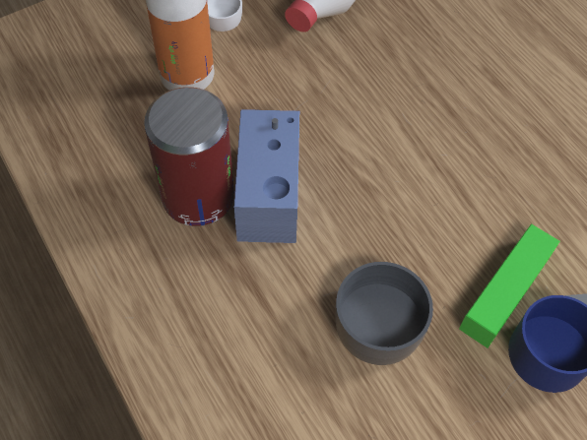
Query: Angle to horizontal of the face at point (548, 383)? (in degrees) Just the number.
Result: 89
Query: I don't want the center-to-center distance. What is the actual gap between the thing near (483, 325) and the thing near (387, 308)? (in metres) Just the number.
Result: 0.027
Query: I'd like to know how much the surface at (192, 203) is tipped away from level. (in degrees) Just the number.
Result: 90
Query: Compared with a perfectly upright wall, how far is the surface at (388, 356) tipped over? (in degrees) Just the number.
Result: 2
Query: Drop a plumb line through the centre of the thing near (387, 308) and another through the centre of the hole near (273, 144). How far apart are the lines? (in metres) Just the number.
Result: 0.165
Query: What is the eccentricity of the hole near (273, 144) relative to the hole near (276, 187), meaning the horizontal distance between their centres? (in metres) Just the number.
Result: 0.043
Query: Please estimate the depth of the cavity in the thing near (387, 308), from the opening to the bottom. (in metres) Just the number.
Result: 0.034
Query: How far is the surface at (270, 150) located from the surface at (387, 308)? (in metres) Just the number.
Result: 0.167
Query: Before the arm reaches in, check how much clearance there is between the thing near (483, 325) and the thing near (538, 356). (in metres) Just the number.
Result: 0.009
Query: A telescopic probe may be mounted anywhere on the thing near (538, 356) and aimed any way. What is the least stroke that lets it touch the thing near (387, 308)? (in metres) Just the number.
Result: 0.068
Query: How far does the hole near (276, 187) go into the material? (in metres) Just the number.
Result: 0.012
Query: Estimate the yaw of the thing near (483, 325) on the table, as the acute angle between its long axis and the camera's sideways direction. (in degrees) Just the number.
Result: 53
